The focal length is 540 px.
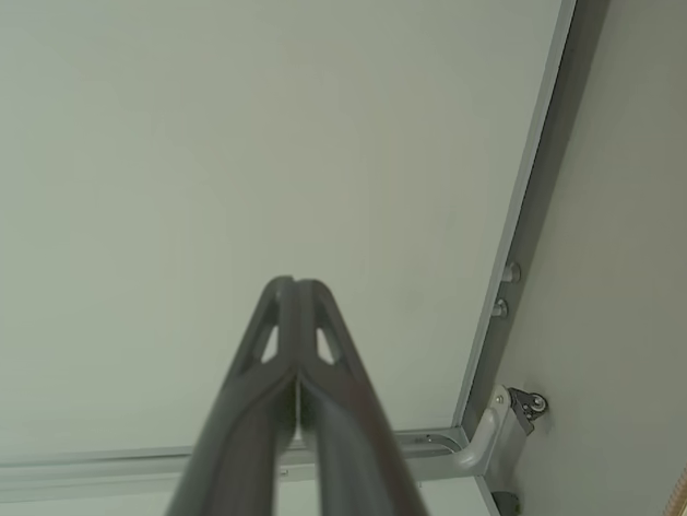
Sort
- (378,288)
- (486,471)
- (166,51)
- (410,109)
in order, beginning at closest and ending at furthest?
(166,51) → (410,109) → (378,288) → (486,471)

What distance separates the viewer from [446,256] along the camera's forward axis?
0.895 meters

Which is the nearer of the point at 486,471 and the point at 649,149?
the point at 649,149

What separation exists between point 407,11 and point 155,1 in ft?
1.027

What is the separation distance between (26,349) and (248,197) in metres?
0.471

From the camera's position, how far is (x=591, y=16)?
76.7 cm

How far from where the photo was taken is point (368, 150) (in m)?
0.771

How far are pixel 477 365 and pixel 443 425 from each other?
0.469 feet

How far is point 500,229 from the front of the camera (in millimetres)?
883

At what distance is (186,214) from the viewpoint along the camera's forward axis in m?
0.771

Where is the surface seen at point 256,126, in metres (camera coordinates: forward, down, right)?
(0.721, -0.181, -0.120)

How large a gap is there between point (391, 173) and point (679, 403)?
0.453 m

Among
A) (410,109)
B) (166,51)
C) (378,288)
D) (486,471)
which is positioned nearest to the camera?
(166,51)

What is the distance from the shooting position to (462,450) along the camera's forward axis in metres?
1.008

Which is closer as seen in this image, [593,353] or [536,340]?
[593,353]

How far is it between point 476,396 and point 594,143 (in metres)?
0.566

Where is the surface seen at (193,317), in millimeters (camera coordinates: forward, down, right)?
(873, 101, -251)

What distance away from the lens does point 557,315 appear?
0.884m

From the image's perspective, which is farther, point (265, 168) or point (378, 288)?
point (378, 288)

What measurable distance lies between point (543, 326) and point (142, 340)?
2.206ft

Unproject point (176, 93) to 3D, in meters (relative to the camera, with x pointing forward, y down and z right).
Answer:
(0.678, -0.217, -0.220)

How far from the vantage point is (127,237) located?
77.2cm

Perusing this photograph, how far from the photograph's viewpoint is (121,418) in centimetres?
96.9
